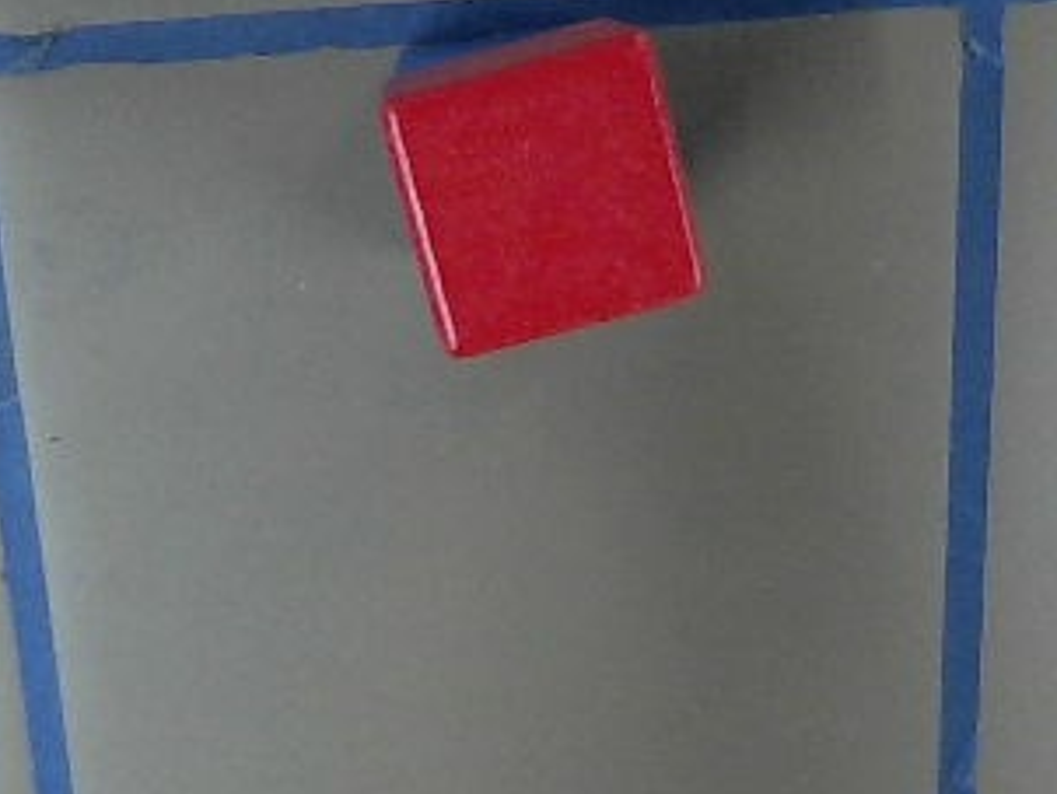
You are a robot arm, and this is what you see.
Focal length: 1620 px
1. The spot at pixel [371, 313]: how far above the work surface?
about 0.0cm
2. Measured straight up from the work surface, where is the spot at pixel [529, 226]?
about 9.4cm
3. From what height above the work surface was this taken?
about 38.6cm
